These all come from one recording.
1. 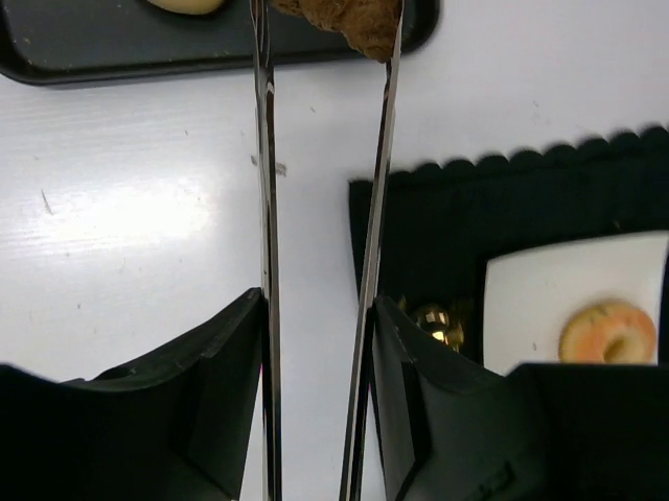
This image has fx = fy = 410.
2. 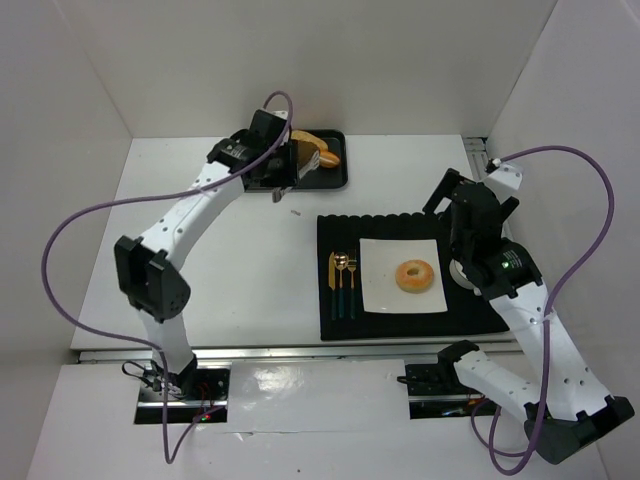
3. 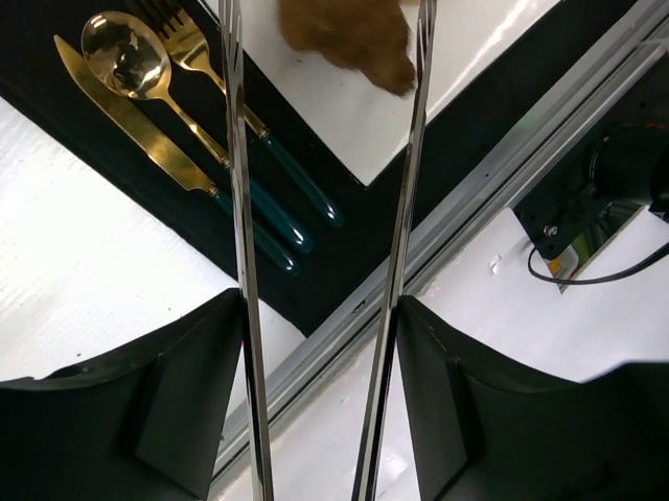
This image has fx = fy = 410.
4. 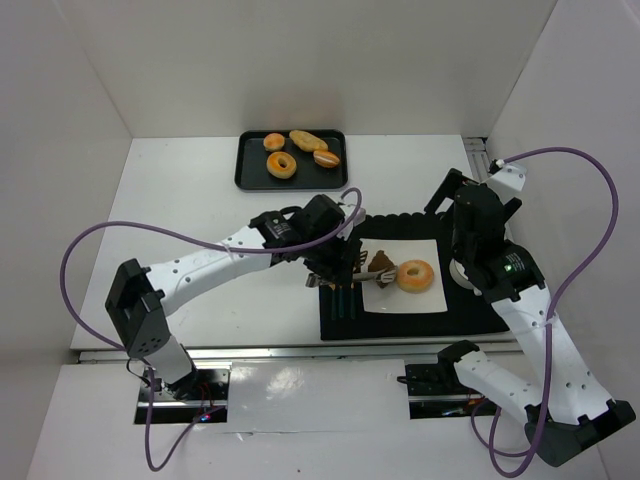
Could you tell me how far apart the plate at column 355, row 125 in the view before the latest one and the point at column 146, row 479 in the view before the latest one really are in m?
0.241m
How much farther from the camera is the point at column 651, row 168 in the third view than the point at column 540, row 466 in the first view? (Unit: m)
0.277m
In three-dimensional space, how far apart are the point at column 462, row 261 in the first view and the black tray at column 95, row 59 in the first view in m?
0.348m
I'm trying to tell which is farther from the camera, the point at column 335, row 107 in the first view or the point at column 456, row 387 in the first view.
the point at column 335, row 107 in the first view
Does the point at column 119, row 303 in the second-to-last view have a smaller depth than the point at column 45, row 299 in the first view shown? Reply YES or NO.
YES
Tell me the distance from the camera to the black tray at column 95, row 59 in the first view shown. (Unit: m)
0.304m
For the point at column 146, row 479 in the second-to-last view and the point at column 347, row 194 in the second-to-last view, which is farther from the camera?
the point at column 347, row 194 in the second-to-last view
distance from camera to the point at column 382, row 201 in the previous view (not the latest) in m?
0.304m
